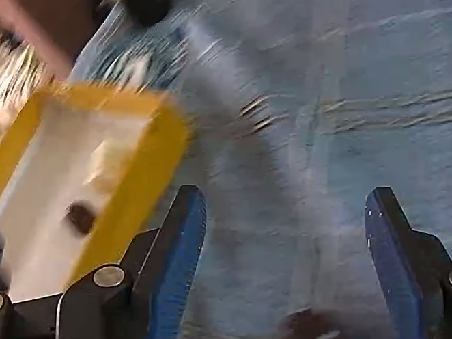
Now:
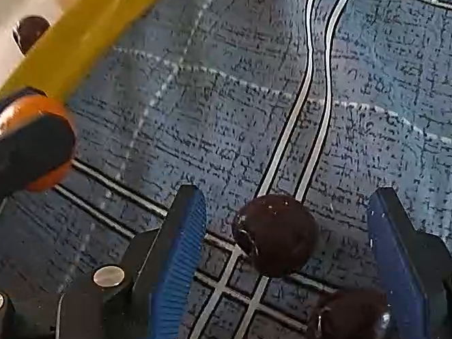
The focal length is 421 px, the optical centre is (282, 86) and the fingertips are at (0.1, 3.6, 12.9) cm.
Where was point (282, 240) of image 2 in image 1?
out of view
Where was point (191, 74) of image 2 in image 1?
[221, 231]
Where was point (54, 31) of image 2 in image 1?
[105, 218]
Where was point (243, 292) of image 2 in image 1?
out of view
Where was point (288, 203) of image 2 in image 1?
[314, 313]
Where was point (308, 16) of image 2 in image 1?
[300, 165]
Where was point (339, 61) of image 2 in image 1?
[330, 198]
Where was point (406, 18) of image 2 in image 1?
[378, 145]
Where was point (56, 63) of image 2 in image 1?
[108, 241]
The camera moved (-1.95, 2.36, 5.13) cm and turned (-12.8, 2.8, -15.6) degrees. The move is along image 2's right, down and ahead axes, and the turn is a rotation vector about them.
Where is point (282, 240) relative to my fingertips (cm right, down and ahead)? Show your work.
In image 1: out of view, so can't triangulate
Depth ≈ 13.0 cm
Right of the camera ≈ 0.0 cm
Down from the camera ≈ 5.0 cm
Offset = (right, down, depth) - fingertips = (0.0, 5.0, 13.0) - (0.1, 3.6, 12.9) = (-0.1, 1.4, 0.1) cm
Between the fingers? maybe
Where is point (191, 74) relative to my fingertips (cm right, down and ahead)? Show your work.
In image 1: (221, 231)
Lens distortion: too large to triangulate
Depth ≈ 20.5 cm
Right of the camera = (x - centre x) × depth / focal length = (191 - 282) × 20.5 / 421 = -4.4 cm
Down from the camera = (y - centre y) × depth / focal length = (74 - 86) × 20.5 / 421 = -0.6 cm
Offset = (right, down, depth) - fingertips = (-4.4, -0.6, 20.5) - (0.1, 3.6, 12.9) = (-4.5, -4.2, 7.6) cm
Between the fingers? no
